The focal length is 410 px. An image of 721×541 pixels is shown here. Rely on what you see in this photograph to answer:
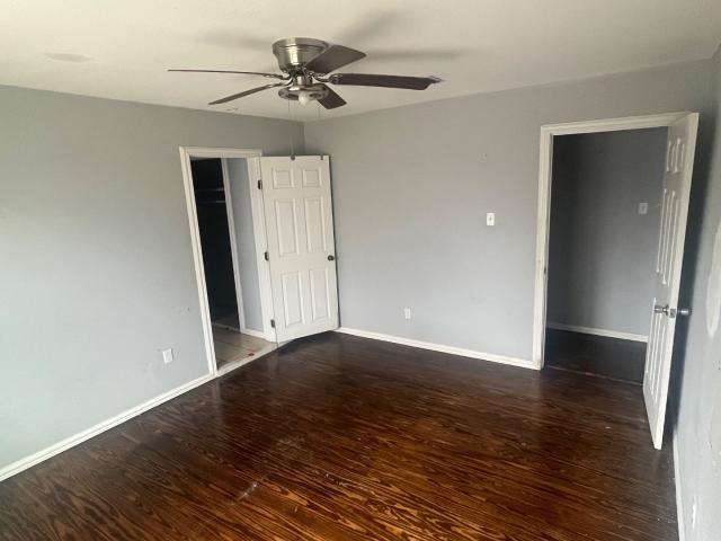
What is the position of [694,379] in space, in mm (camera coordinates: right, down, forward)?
(1598, 520, 1966)

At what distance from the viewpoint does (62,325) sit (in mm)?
2670

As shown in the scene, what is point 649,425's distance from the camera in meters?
2.65

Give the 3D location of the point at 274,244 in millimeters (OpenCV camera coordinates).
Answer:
(-842, -259, 4016)

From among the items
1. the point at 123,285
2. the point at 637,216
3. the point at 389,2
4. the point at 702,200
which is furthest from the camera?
the point at 637,216

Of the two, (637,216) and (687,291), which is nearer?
(687,291)

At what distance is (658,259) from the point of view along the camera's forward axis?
276cm

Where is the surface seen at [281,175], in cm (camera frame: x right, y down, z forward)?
(-77, -92, 396)

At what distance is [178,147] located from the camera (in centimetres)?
323

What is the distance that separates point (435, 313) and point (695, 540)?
2.58m

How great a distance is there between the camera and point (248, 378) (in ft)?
11.9

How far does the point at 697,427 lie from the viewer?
1.70 metres

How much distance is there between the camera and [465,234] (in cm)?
363

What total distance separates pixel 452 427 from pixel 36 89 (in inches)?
132

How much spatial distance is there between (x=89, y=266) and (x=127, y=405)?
1082 millimetres

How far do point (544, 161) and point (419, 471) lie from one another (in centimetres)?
239

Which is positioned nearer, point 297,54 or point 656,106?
point 297,54

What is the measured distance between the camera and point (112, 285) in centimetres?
291

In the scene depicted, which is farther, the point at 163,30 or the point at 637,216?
the point at 637,216

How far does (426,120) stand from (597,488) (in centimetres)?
294

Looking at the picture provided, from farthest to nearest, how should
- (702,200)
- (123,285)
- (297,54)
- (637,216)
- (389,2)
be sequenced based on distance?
1. (637,216)
2. (123,285)
3. (702,200)
4. (297,54)
5. (389,2)

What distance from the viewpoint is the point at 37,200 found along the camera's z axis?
2.51 m

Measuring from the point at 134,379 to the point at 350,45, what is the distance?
2.76 metres
